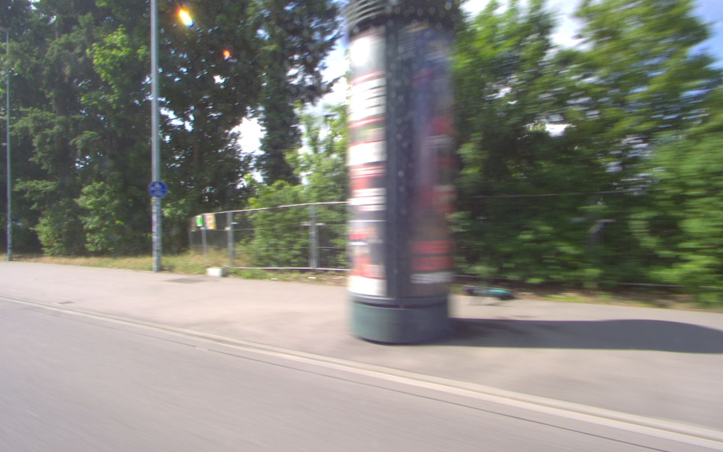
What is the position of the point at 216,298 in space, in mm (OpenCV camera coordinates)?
(-3251, 1548, 9458)

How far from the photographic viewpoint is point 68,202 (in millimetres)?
21965

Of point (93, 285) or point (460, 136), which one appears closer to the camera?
point (460, 136)

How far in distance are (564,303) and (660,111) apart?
4.19 meters

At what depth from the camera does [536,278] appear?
9.66m

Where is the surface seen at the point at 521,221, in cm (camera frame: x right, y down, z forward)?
(352, -9, 917)

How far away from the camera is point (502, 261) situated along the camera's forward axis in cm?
916

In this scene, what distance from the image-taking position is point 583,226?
857cm

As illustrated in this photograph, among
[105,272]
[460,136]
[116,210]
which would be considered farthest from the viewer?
[116,210]

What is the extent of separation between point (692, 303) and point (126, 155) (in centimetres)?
2351

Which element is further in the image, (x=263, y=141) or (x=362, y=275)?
(x=263, y=141)

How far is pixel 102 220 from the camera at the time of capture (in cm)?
1986

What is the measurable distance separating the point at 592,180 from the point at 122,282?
12710 millimetres

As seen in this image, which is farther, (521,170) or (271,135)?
(271,135)

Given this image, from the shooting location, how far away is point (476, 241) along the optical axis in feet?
31.8

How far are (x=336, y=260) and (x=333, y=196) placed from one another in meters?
2.58

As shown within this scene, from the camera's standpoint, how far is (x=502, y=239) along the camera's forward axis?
9244mm

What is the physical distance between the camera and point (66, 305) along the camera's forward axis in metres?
8.88

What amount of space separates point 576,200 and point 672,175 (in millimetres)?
1722

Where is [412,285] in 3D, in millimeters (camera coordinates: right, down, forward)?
(650, 733, 5348)

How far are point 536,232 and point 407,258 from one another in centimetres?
493

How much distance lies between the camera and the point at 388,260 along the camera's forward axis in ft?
17.7

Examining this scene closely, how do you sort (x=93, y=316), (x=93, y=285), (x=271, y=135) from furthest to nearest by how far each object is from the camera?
1. (x=271, y=135)
2. (x=93, y=285)
3. (x=93, y=316)
